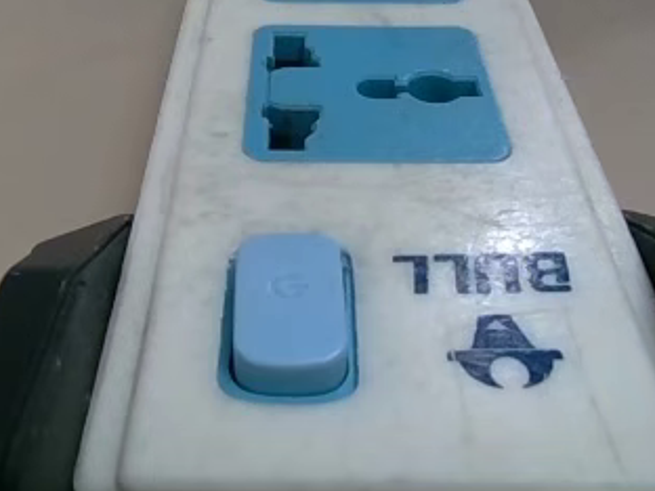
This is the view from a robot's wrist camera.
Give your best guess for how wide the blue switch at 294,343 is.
1.1 cm
